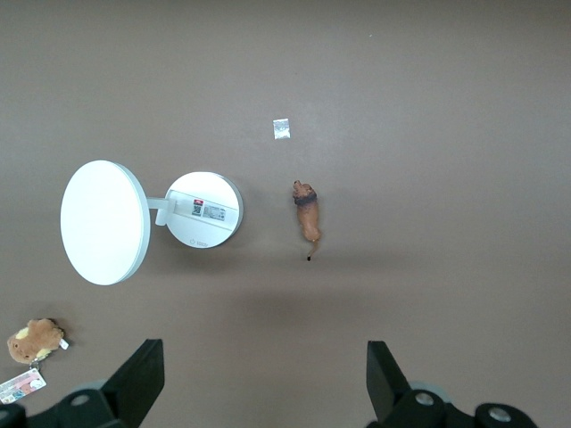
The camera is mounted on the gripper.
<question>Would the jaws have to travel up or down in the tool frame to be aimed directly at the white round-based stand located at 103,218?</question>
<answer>Up.</answer>
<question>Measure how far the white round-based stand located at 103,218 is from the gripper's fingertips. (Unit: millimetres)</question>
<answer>Approximately 234 mm.</answer>
